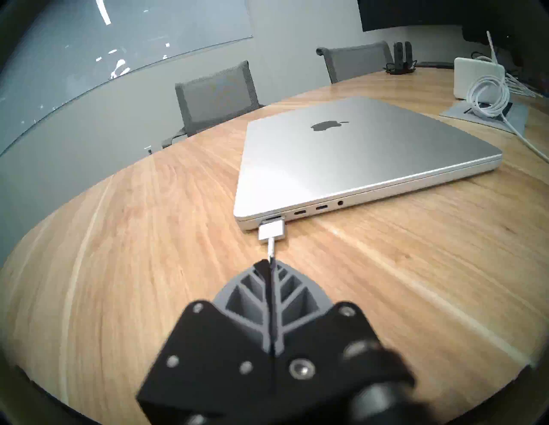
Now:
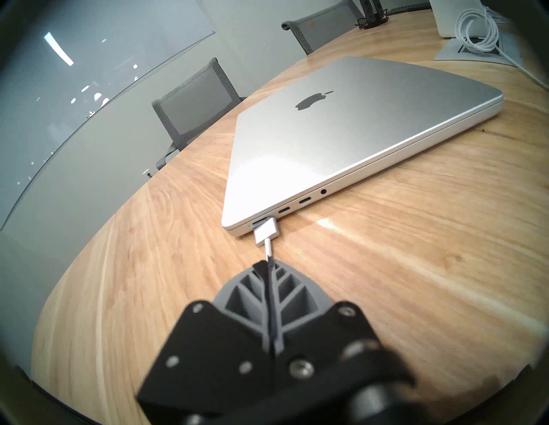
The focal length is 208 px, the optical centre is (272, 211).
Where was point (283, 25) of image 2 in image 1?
[318, 50]
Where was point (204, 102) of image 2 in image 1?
[225, 99]
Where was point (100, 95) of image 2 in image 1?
[123, 63]
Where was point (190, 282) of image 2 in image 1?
[182, 239]
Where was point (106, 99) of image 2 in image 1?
[128, 69]
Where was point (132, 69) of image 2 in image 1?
[164, 47]
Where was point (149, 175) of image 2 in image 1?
[150, 151]
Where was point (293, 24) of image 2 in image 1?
[328, 52]
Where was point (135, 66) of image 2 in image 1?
[167, 45]
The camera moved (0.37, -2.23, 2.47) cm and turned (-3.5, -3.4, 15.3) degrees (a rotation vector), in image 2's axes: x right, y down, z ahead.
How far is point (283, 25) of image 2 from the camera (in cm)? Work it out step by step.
In image 1: (318, 50)
Lens distortion: too large to triangulate
Estimated depth ≈ 72.0 cm
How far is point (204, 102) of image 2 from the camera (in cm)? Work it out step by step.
In image 1: (225, 99)
Lens distortion: small
With the camera's turn undone = (225, 99) rotated by (3.5, 3.4, -15.3) degrees = (206, 99)
Parallax in y = 99 - 102 = -3 px, too small to triangulate
Estimated depth ≈ 110.4 cm
